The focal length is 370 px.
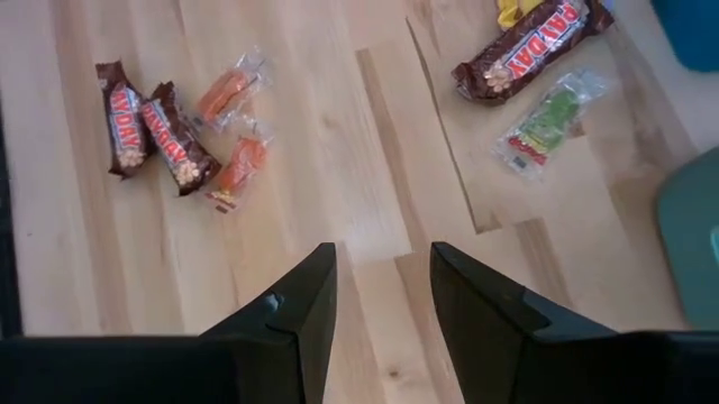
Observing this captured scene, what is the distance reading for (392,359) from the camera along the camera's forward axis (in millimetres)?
243

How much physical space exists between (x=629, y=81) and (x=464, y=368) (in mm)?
248

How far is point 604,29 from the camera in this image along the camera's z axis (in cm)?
24.6

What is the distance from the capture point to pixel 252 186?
0.276m

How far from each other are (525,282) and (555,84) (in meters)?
0.134

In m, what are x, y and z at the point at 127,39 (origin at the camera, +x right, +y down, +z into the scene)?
(-0.199, -0.138, 0.314)

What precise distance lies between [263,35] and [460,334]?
280 mm

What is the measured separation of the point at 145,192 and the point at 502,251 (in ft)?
0.891

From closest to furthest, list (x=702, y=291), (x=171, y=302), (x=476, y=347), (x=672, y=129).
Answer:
(x=476, y=347) < (x=702, y=291) < (x=672, y=129) < (x=171, y=302)

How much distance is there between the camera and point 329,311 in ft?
0.279

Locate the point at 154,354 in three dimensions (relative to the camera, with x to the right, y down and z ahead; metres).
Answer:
(-0.019, 0.015, 0.035)

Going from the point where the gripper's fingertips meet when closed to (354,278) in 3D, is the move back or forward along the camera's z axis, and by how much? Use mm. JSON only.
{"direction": "forward", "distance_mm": 145}

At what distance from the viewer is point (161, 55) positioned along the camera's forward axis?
0.305 metres

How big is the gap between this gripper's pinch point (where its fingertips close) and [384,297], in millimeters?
148

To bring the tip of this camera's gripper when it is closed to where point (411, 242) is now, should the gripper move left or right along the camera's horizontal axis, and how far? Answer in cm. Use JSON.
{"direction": "right", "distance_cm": 2.6}

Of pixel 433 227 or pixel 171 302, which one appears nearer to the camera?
pixel 433 227

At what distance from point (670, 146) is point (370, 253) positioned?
0.668 ft

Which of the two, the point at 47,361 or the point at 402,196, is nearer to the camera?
the point at 47,361

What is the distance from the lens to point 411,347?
0.242 metres

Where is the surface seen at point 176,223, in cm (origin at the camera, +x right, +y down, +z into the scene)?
(-14.0, 1.8, 28.2)

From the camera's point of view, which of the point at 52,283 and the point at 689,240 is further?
the point at 52,283

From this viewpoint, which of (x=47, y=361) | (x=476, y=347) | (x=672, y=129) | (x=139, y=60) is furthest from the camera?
(x=139, y=60)

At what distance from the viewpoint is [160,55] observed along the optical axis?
1.003 feet

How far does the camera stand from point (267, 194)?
0.273m

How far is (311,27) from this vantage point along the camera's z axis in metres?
0.285

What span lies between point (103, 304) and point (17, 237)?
0.340ft

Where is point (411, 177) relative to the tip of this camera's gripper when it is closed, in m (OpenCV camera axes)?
(0.027, -0.034, 0.147)
